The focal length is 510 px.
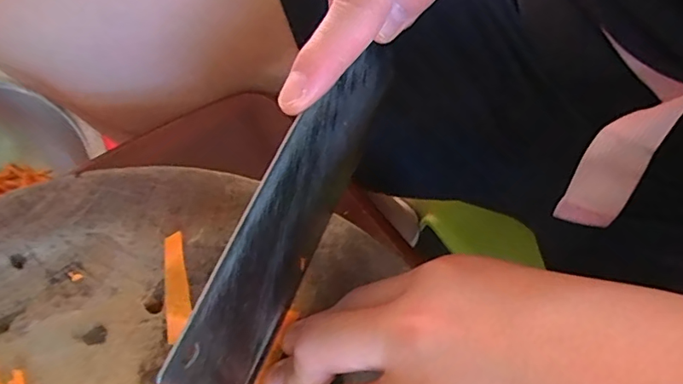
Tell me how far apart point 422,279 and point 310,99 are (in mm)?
74

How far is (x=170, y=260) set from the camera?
24.5cm

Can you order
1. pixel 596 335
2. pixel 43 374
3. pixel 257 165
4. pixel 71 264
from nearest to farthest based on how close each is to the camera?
pixel 596 335
pixel 43 374
pixel 71 264
pixel 257 165

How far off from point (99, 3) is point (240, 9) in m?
0.083

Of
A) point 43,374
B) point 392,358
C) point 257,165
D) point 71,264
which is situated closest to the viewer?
point 392,358

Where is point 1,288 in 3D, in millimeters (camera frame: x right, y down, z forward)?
(-159, 45, 242)

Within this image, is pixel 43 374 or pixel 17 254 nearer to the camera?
pixel 43 374

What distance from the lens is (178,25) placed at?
328mm

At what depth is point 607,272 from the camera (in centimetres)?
33.5

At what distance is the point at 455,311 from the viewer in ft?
0.494

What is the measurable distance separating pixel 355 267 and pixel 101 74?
0.210m

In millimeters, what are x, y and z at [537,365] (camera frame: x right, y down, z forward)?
(51, 45, 132)

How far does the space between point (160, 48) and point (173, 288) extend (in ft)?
0.546

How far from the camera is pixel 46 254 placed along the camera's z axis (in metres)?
0.249

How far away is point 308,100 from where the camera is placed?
0.182m

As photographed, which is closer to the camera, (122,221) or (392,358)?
(392,358)

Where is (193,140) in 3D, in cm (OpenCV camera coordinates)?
(-9.7, -3.3, 33.7)

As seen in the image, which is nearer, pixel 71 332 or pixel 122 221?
pixel 71 332

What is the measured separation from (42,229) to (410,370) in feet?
0.658

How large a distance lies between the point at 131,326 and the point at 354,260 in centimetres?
10.6

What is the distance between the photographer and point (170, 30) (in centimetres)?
32.7

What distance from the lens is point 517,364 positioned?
135mm

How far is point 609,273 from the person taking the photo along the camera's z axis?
13.10 inches
